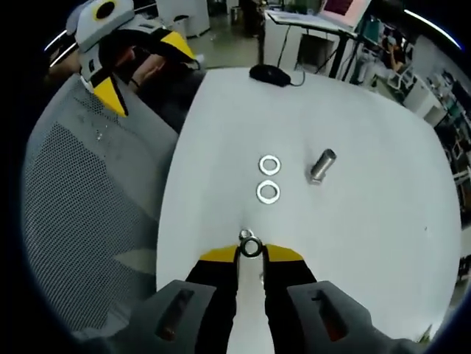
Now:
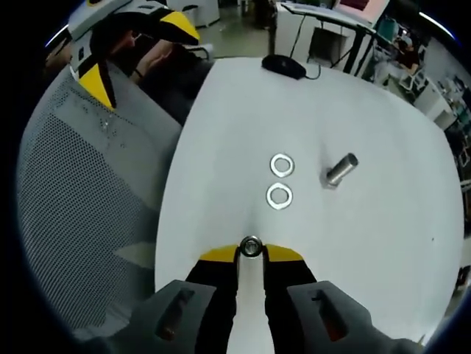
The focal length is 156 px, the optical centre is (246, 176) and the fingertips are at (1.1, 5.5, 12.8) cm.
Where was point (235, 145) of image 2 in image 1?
[227, 149]
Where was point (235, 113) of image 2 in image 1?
[225, 121]
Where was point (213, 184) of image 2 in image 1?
[209, 186]
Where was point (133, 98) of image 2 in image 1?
[133, 108]
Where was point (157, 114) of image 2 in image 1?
[156, 123]
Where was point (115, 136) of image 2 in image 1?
[117, 144]
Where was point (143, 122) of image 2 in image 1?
[142, 131]
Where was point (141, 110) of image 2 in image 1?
[141, 120]
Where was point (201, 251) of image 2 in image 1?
[201, 252]
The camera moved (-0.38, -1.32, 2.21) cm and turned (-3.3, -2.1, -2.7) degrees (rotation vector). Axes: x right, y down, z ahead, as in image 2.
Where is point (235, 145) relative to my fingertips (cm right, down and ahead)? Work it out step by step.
In image 1: (227, 149)
Lens distortion: small
Without the rotation = (227, 149) rotated by (3.3, 2.1, 2.7) degrees = (234, 139)
Shift in y = 139 - 145 = -6 px, too small to triangulate
Depth by eye: about 23.5 cm
Right of the camera = (x - centre x) * depth / focal length = (235 - 246) * 23.5 / 156 = -1.7 cm
Down from the camera = (y - centre y) * depth / focal length = (145 - 176) * 23.5 / 156 = -4.7 cm
Offset = (right, down, depth) - fingertips = (-1.7, -4.7, 23.5) - (1.1, 5.5, 12.8) = (-2.8, -10.2, 10.7) cm
Between the fingers? no
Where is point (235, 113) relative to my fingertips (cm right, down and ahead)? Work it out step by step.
In image 1: (225, 121)
Lens distortion: small
Without the rotation = (225, 121) rotated by (3.3, 2.1, 2.7) degrees = (233, 110)
Shift in y = 110 - 113 = -3 px, too small to triangulate
Depth by eye: about 26.0 cm
Right of the camera: about -2.1 cm
Down from the camera: about -11.1 cm
Offset = (right, down, depth) - fingertips = (-2.1, -11.1, 26.0) - (1.1, 5.5, 12.8) = (-3.2, -16.6, 13.2) cm
Between the fingers? no
